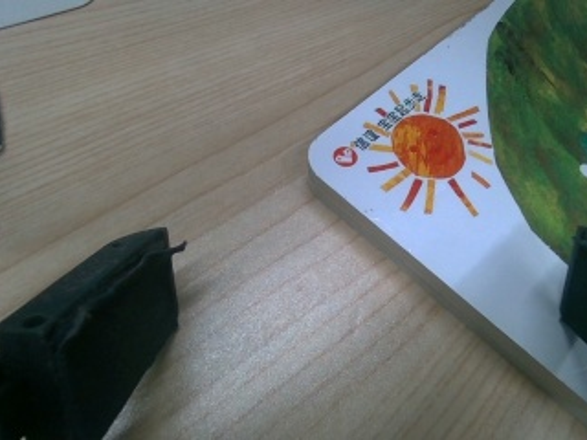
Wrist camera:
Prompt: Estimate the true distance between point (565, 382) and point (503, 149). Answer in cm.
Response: 6.5

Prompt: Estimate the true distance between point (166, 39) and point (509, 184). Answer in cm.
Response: 12.6

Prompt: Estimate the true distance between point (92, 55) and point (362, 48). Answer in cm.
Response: 9.5

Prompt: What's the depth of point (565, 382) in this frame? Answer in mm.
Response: 86

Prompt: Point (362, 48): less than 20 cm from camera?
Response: Yep.

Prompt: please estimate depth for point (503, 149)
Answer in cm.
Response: 11.4

